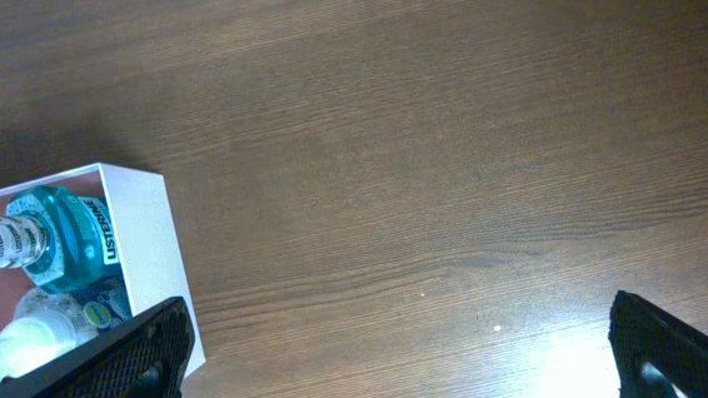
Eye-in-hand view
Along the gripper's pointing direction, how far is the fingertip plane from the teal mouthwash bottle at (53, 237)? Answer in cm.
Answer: 16.0 centimetres.
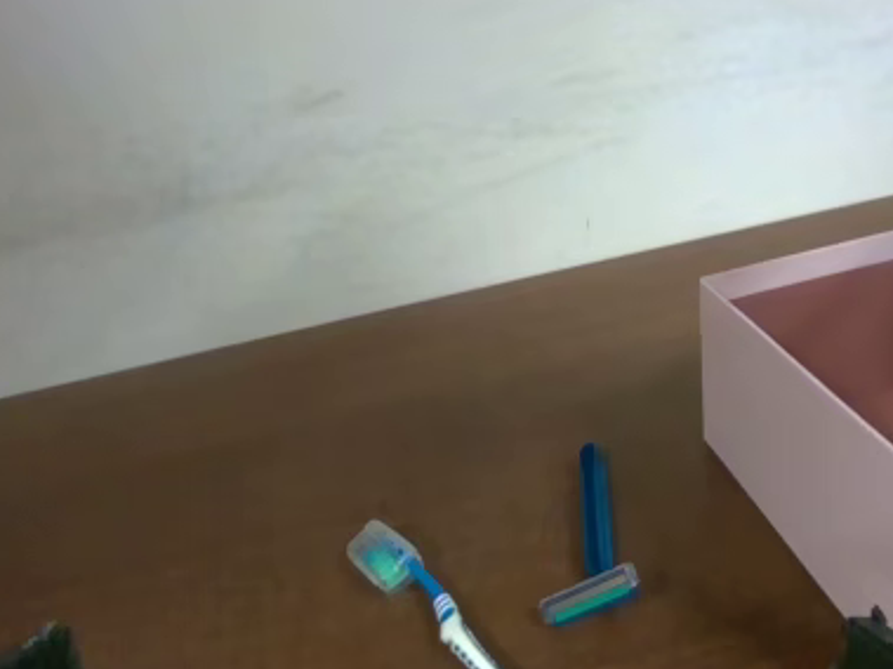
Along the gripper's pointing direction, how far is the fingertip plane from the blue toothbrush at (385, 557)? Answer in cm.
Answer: 21.5 centimetres.
